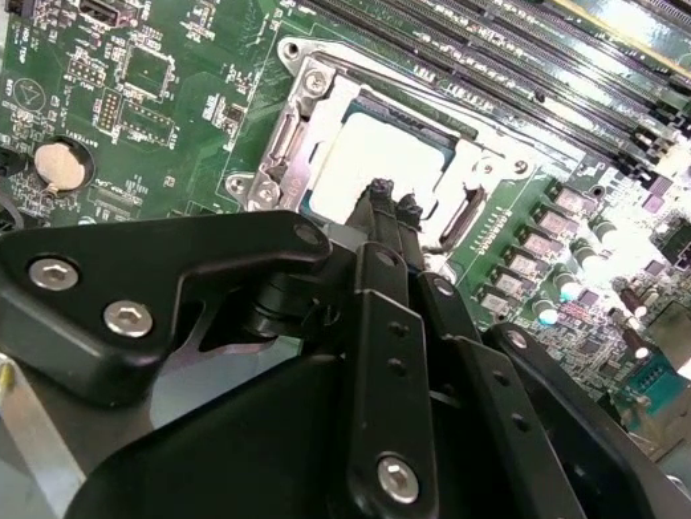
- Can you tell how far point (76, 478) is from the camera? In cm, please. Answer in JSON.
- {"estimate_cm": 6.2}
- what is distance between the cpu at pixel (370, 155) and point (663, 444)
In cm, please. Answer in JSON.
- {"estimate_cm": 17.7}
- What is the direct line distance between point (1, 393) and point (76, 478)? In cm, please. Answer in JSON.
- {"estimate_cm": 2.0}
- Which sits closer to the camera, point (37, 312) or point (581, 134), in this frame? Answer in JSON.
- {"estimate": "point (37, 312)"}
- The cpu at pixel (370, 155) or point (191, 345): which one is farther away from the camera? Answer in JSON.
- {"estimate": "cpu at pixel (370, 155)"}
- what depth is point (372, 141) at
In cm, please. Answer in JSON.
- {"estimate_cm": 18.8}
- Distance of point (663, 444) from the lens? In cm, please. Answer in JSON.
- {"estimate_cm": 22.6}
